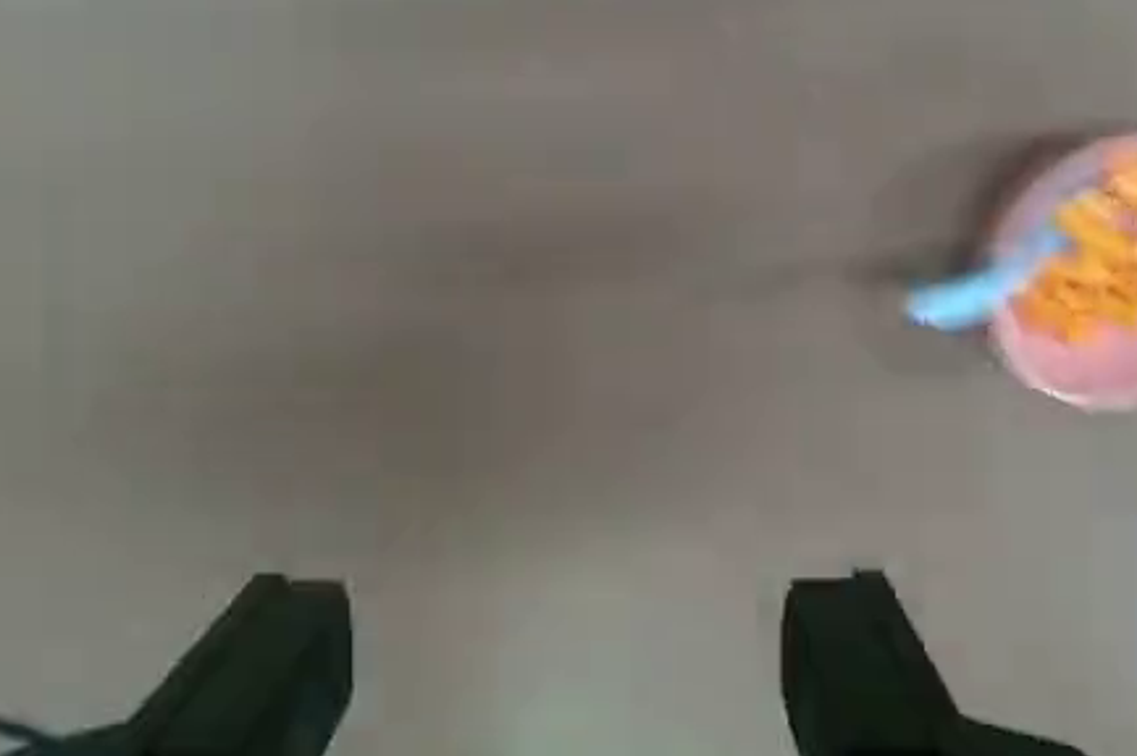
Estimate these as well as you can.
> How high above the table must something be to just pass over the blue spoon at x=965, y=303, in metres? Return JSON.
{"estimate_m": 0.069}
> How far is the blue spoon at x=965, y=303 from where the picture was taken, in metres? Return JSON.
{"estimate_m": 0.437}
